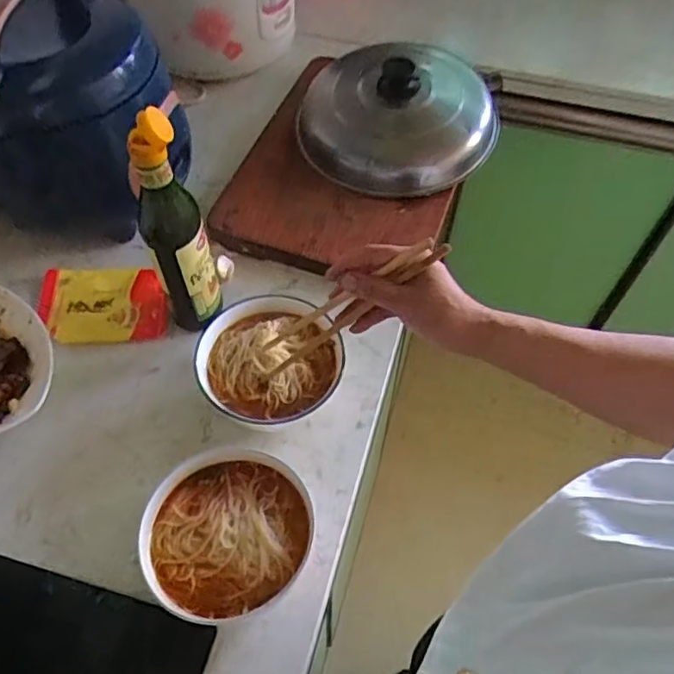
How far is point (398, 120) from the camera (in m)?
0.739
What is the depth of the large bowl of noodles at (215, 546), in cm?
53.4
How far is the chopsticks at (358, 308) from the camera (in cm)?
52.2
